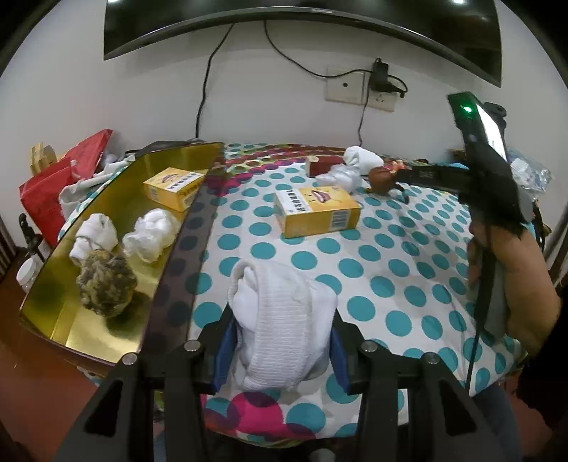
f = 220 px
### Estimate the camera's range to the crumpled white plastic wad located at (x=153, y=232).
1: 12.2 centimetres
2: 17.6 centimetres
2

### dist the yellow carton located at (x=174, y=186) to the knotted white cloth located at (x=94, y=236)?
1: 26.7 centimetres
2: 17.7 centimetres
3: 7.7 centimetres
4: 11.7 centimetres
4

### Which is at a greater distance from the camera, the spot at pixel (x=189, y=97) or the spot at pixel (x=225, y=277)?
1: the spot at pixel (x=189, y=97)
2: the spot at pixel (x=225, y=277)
1

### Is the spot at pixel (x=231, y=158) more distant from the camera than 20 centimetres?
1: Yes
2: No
1

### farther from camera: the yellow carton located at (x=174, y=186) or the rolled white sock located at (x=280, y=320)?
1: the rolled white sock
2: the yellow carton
2

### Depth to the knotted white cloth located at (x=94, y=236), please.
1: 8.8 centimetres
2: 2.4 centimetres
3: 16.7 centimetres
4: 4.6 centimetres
3

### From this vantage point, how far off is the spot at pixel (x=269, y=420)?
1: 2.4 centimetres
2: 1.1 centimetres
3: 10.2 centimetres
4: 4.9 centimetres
3

